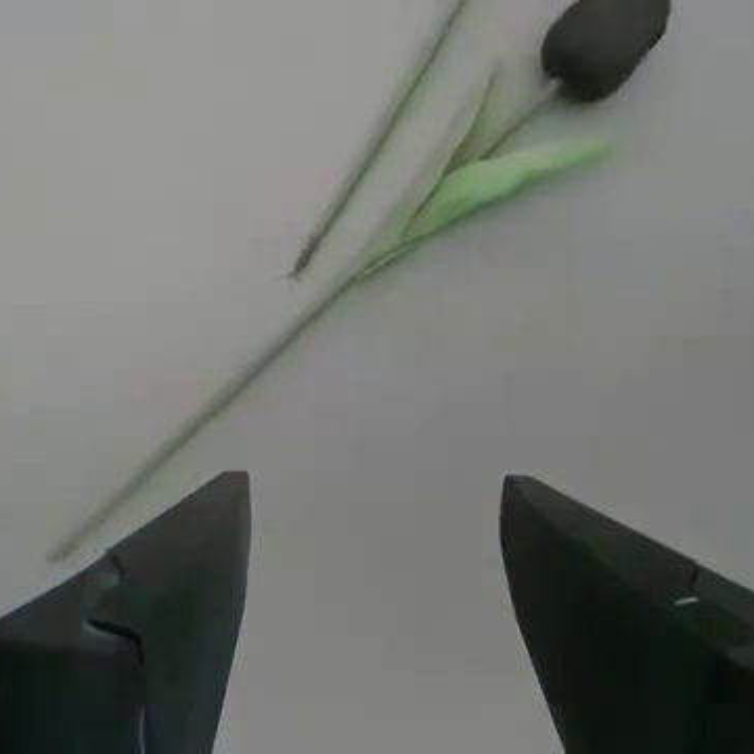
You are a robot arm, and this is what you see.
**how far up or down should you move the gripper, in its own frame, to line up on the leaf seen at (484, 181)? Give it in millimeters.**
For the arm to point straight at the leaf seen at (484, 181), its up/down shift in the tool frame is 35 millimeters up.

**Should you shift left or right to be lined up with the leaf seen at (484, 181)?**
I'm going with right.

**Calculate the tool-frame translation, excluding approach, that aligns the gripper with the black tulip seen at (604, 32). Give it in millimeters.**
Move the gripper 97 millimeters to the right and 90 millimeters up.

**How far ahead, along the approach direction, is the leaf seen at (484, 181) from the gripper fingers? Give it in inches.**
7.5 inches in the pointing direction.

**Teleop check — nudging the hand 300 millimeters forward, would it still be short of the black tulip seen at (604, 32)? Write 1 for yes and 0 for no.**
0

